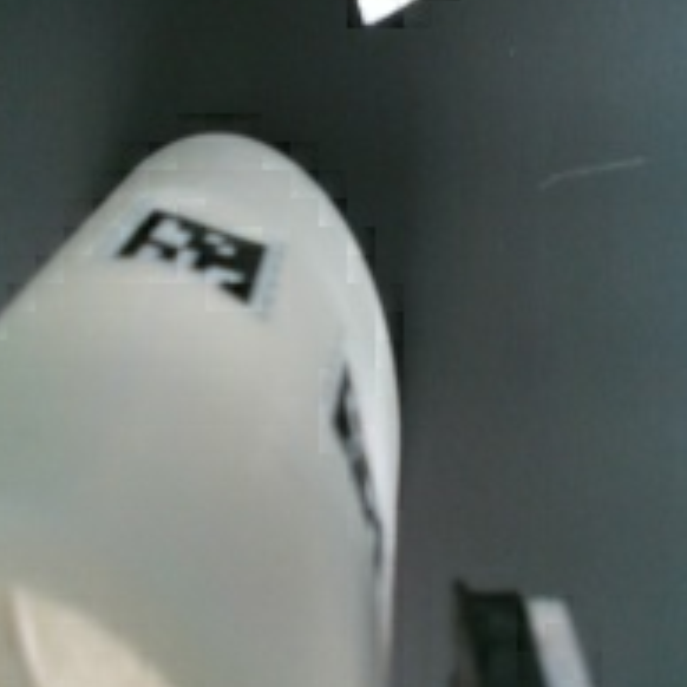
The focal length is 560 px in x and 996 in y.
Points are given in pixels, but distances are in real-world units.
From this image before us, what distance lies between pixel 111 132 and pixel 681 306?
14.9cm

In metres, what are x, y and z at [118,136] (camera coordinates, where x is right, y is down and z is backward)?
(-0.056, -0.029, -0.141)

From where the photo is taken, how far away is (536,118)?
14.0 cm

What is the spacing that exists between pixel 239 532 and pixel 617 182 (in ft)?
0.377

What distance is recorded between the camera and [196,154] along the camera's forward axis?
4.01 inches

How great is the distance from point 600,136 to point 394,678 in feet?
0.323

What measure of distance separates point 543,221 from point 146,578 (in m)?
0.113

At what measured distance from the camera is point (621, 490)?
152 mm

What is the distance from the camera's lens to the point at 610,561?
0.505 feet

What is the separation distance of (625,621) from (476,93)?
0.303ft

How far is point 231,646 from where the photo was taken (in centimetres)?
6.5

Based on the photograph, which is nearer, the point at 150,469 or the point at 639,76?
the point at 150,469

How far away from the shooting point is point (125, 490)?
6.9cm

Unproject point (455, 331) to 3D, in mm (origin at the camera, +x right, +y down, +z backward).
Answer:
(29, -2, -147)

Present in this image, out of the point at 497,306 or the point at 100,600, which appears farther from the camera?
the point at 497,306

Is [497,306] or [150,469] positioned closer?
[150,469]

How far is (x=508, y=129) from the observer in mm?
141

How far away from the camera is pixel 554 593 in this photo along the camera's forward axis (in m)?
0.155

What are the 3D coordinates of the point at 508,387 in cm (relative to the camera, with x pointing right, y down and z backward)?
(4.4, 0.7, -14.8)

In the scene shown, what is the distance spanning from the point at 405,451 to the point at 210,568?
0.089 meters

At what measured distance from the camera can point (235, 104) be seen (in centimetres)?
14.0
